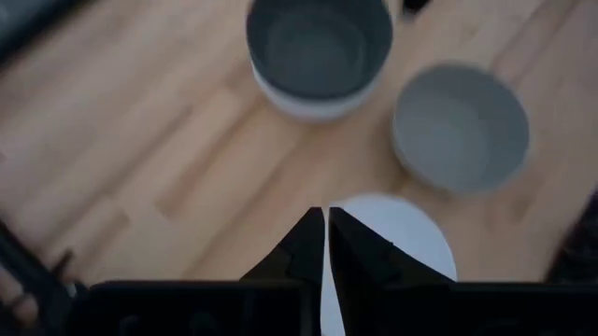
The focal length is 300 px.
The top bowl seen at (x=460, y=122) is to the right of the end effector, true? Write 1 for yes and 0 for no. 1
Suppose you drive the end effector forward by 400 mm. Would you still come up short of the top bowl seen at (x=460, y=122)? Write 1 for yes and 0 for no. 0
